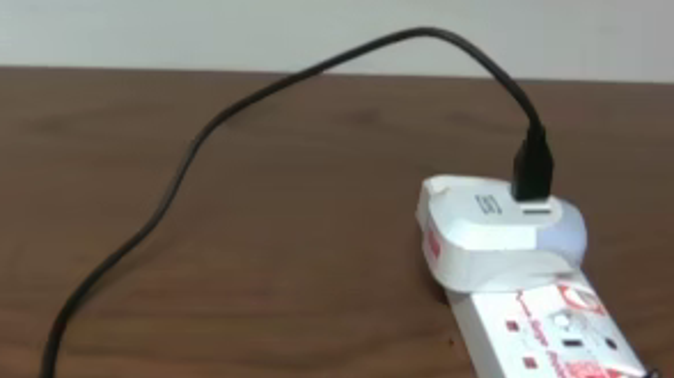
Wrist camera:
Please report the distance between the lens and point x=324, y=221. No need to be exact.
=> The camera is 44 centimetres from point x=324, y=221.
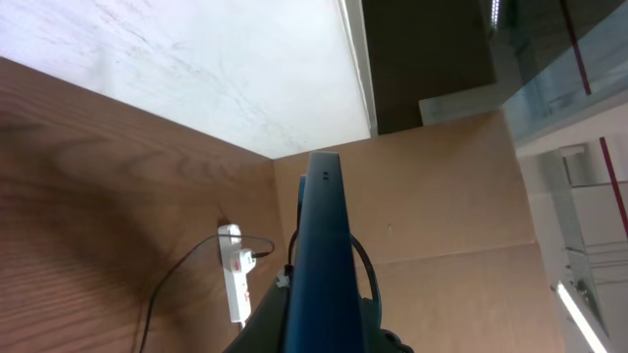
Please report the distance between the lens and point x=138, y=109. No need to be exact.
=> The camera is 52 centimetres from point x=138, y=109.
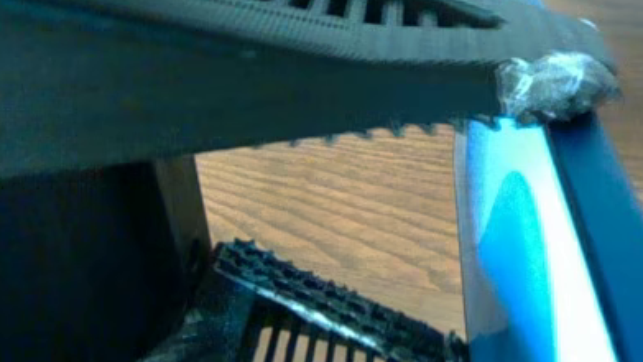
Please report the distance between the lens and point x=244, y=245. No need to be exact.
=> The camera is 15 centimetres from point x=244, y=245.
